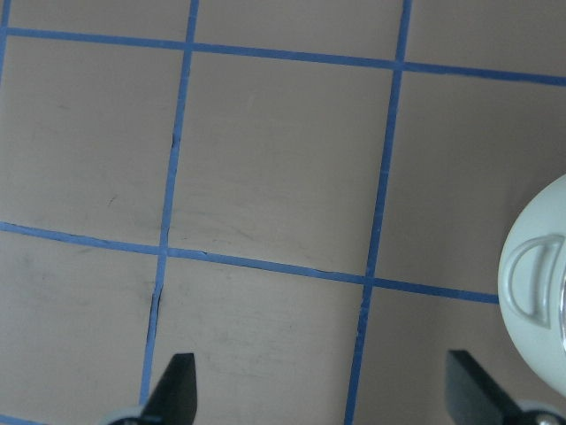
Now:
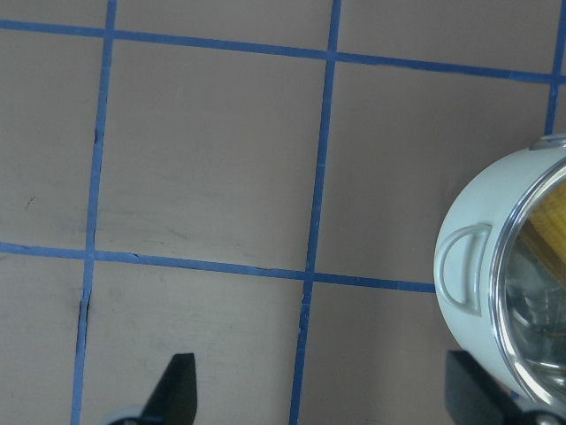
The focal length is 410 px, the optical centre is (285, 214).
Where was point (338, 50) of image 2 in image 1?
[405, 59]
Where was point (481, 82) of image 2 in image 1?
[553, 92]
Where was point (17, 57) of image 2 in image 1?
[106, 68]
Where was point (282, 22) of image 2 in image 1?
[351, 34]
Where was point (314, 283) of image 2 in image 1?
[373, 288]
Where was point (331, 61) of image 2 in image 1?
[398, 71]
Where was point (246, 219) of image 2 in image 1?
[309, 222]
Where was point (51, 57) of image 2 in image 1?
[136, 68]
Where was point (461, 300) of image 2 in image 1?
[529, 311]
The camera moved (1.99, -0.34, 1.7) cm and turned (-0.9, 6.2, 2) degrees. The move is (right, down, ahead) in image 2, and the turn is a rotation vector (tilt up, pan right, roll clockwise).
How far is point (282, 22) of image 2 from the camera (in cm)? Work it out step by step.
Match in image 1: (351, 34)
Lens distortion: small
Without the rotation = (351, 34) rotated by (0.9, -6.2, -2) degrees = (300, 27)
Shift in x = 300 - 282 = 18 px
Pixels from centre = 300 - 285 = 15 px
Depth = (focal length * move right - pixels from centre * move ahead) / shift = (410 * 1.99 - 15 * 1.7) / 18 = (815.9 - 25.5) / 18 = 790.4 / 18 = 43.9 cm
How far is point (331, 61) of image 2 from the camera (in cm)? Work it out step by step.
Match in image 1: (398, 71)
Lens distortion: small
Without the rotation = (398, 71) rotated by (0.9, -6.2, -2) degrees = (347, 64)
Shift in x = 347 - 331 = 16 px
Pixels from centre = 347 - 285 = 62 px
Depth = (focal length * move right - pixels from centre * move ahead) / shift = (410 * 1.99 - 62 * 1.7) / 16 = (815.9 - 105.4) / 16 = 710.5 / 16 = 44.4 cm
